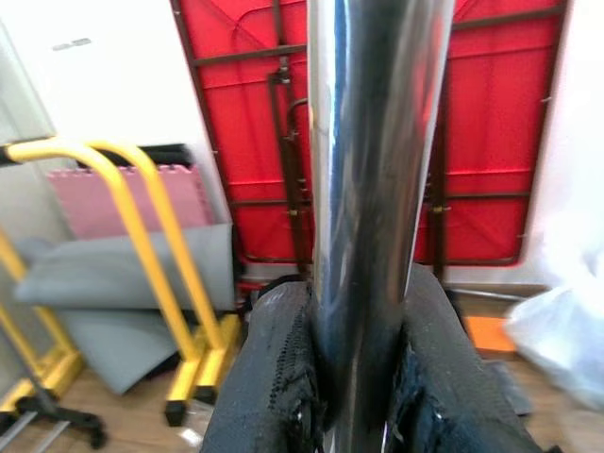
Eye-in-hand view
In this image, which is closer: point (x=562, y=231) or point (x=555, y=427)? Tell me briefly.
Point (x=555, y=427), it seems.
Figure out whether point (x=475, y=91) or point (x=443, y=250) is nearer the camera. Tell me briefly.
Point (x=475, y=91), I think.
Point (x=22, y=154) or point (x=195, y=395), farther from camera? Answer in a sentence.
Point (x=195, y=395), it's more distant.
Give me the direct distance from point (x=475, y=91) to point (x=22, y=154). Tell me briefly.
Around 1017 mm, point to point.
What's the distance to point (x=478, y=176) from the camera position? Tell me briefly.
Somewhere near 983 mm.
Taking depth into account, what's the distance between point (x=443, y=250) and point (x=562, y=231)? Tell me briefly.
Best guess: 358 mm.
